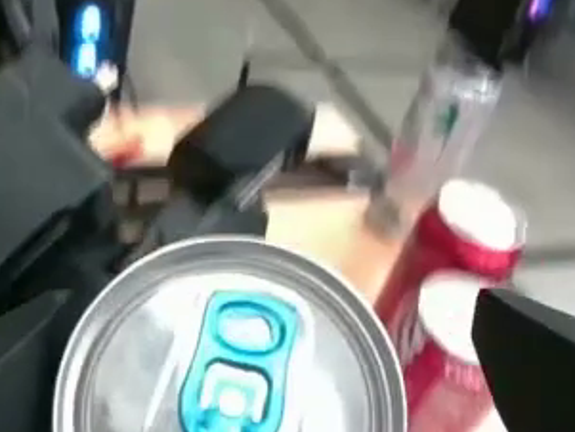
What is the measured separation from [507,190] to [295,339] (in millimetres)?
2557

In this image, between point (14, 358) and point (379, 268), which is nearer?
point (14, 358)

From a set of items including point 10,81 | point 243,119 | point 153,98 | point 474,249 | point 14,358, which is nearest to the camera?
point 14,358

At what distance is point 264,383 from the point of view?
0.091 metres

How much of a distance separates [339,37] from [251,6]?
0.511m

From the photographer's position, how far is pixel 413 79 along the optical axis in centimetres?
312.3

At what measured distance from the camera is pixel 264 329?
96 mm

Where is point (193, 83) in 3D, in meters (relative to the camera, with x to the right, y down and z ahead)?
(-0.392, -0.550, 2.547)

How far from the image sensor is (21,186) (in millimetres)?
126

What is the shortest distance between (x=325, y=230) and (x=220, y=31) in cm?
267.6

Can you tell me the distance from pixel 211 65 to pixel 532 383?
2722mm

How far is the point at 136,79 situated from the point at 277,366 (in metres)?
2.516

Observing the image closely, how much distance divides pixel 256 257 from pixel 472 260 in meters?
0.290

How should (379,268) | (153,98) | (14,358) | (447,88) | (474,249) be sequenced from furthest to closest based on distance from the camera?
1. (153,98)
2. (379,268)
3. (447,88)
4. (474,249)
5. (14,358)

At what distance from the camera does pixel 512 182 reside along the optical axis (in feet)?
8.440

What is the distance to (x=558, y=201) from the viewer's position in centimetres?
253.8

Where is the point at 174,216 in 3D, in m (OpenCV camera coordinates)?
(-0.035, 0.000, 0.187)

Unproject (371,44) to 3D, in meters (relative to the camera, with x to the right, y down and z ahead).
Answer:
(0.438, -0.910, 3.351)

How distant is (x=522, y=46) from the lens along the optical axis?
3494 mm

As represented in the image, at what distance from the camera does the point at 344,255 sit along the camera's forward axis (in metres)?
0.521

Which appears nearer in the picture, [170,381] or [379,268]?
[170,381]

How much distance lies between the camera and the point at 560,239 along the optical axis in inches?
91.18

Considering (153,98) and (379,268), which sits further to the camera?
(153,98)
